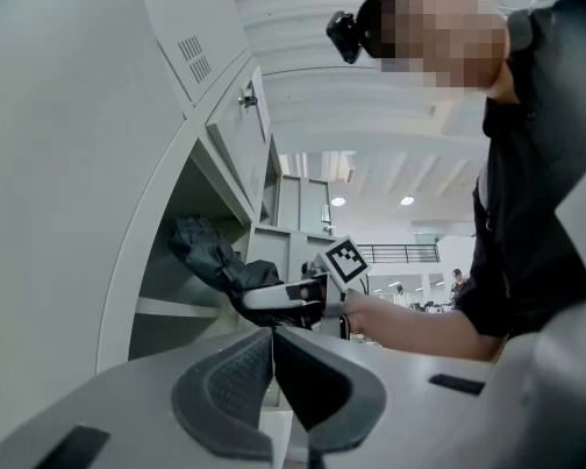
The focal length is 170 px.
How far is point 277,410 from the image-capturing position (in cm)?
26.4

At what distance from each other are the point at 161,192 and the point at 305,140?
5.717 feet

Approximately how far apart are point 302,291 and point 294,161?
14.865 feet

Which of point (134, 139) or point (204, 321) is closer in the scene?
point (134, 139)

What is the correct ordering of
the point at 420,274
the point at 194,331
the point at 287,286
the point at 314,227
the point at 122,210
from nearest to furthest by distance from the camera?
the point at 122,210, the point at 287,286, the point at 194,331, the point at 314,227, the point at 420,274

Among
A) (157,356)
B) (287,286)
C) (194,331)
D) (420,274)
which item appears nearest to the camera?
(157,356)

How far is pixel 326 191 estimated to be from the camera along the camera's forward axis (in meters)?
0.902

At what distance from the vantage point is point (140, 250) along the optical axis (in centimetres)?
11.9

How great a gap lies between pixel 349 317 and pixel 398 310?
2.99 inches

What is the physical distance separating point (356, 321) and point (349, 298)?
0.130 ft

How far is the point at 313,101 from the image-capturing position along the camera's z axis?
1.454 meters

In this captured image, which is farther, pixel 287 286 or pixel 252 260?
pixel 252 260

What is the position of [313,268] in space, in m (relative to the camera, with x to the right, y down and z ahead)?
(0.032, 0.052, 0.270)

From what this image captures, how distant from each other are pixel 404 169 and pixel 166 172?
477.0 centimetres

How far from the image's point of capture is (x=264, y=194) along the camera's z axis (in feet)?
2.834

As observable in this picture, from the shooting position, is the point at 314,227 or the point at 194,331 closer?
the point at 194,331

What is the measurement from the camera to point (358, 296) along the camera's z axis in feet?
0.793

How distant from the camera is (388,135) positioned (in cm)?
151.8

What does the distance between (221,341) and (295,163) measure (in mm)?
4699

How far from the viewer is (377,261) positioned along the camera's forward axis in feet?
19.766

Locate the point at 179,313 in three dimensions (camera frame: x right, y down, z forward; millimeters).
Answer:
(-173, 121, 220)

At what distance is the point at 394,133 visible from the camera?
4.889 feet

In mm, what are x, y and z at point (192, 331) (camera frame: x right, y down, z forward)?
(-234, 227, 336)
